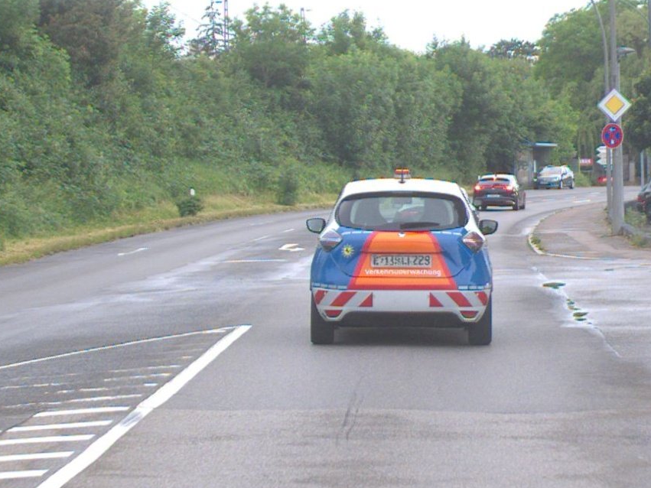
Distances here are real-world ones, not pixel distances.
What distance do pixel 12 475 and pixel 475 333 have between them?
40.2 feet

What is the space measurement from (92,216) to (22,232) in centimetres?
1340

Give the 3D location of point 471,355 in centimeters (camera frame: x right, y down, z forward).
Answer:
(127, 96, 2271)

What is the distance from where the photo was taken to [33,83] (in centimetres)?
7295

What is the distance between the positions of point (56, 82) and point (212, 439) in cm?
6089

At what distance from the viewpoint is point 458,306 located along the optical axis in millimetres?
23262

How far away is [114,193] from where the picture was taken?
7443 cm

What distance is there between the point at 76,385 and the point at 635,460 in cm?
611

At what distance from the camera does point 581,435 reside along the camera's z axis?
51.4ft

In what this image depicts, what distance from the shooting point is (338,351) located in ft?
75.0

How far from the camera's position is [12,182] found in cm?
6499

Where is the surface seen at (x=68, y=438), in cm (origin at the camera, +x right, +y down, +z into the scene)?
(-150, 113, 1544)

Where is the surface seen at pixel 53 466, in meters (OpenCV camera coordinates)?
(-1.44, 1.17, 13.95)

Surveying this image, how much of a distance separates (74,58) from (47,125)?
6.20 m

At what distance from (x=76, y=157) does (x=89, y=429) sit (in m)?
56.8

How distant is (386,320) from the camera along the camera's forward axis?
2357 centimetres

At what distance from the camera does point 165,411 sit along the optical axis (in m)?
17.1

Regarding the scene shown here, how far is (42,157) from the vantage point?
220ft
